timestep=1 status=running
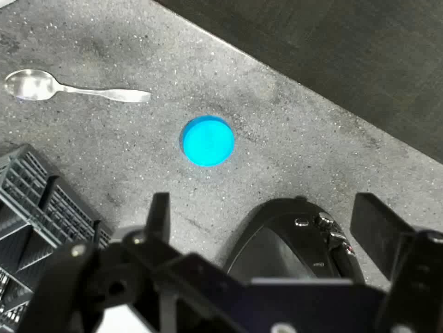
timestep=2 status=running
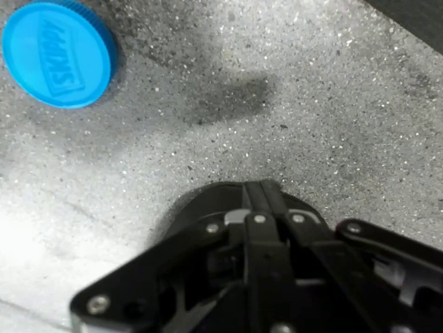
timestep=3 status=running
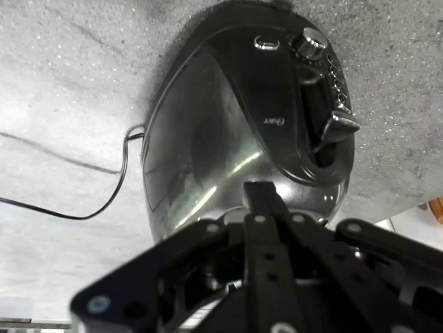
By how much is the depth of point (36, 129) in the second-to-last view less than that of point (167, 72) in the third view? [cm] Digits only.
7.9

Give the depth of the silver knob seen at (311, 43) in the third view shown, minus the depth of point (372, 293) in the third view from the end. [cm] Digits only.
17.6

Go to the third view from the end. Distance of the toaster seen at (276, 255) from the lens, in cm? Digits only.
51.0

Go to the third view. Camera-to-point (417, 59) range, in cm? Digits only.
38.7

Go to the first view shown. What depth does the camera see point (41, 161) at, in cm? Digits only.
44.5

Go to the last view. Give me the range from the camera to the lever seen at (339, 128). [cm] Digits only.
25.9

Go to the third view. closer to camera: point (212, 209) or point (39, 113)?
point (212, 209)

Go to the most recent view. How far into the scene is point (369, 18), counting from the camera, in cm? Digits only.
33.8

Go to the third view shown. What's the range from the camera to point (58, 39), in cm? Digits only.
31.9

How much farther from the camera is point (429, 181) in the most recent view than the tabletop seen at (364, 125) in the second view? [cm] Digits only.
34.5

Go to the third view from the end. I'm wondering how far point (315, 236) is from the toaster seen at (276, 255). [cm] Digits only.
6.3

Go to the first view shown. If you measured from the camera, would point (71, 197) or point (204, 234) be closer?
point (71, 197)

